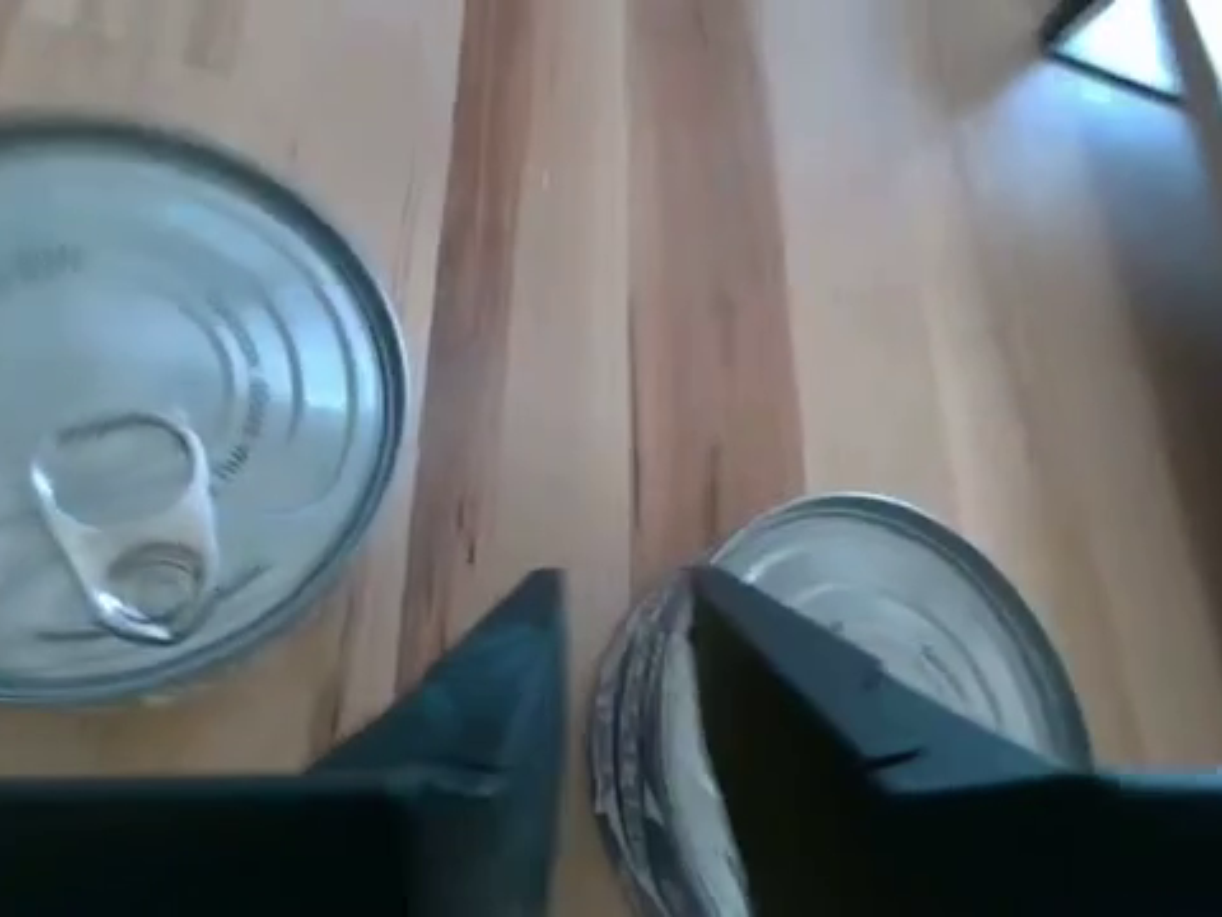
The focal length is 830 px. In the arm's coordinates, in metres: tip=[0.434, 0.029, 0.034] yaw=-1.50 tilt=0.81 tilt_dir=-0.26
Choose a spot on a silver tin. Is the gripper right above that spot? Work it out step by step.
Silver tin: pixel (31, 278)
Going straight down, the gripper lands at: (535, 655)
Gap right in the image ≈ -0.083 m
Gap up in the image ≈ 0.042 m
Image right, in the arm's axes = (cos(yaw), sin(yaw)) = (cos(-1.50), sin(-1.50)) = (0.071, -0.997)
Image up, in the arm's axes = (-sin(yaw), cos(yaw)) = (0.997, 0.071)
Move = gap right × image right + gap up × image up = -0.083 × (0.071, -0.997) + 0.042 × (0.997, 0.071) = (0.036, 0.086) m
New position = tip + move = (0.434, 0.029) + (0.036, 0.086) = (0.470, 0.115) m
Length of the move = √(0.036² + 0.086²) = 0.093 m
Lined up (within 0.02 m)? 0.093 ≥ 0.02, so no
